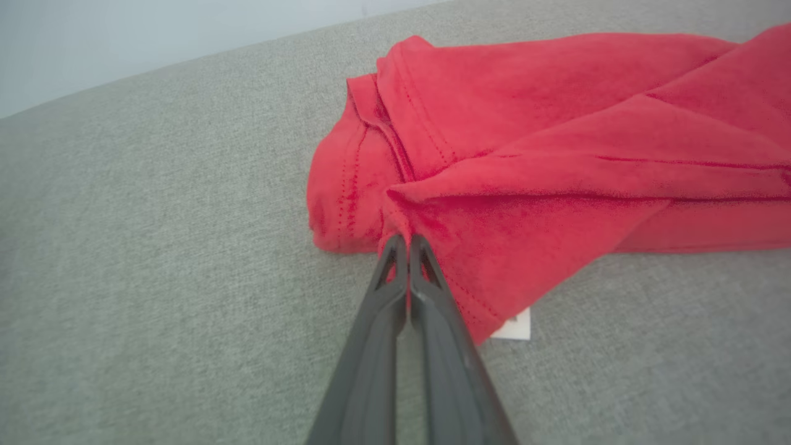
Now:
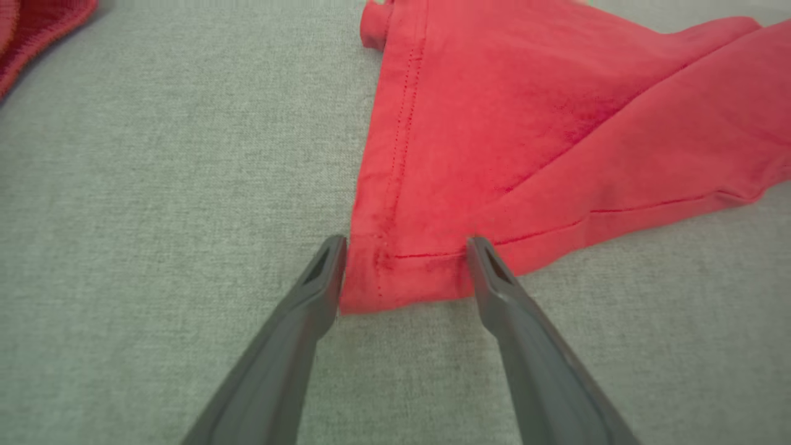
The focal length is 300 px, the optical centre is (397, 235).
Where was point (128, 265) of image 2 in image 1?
out of view
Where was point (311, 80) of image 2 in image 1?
[255, 373]
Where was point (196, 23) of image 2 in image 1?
[85, 288]
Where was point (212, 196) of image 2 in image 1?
out of view
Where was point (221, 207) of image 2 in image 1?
out of view
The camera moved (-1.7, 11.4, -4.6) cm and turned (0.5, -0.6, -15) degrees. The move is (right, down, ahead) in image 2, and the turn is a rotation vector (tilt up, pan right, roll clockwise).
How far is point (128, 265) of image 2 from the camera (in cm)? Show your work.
Same point in image 1: out of view, so can't triangulate
Depth by eye ≈ 10.8 cm
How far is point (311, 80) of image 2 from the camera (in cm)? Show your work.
Same point in image 1: (255, 373)
Lens distortion: small
Without the rotation = (255, 373) rotated by (-0.5, 0.6, 15) degrees = (227, 334)
Shift in y = 334 − 80 = 254 px
Pixels from centre = 334 − 235 = 99 px
Depth = (focal length × move down − pixels from centre × move ahead) / shift = (300 × 11.4 − 99 × (-4.6)) / 254 = (3420 − (-455.4)) / 254 = 3875.4 / 254 = 15.3 cm
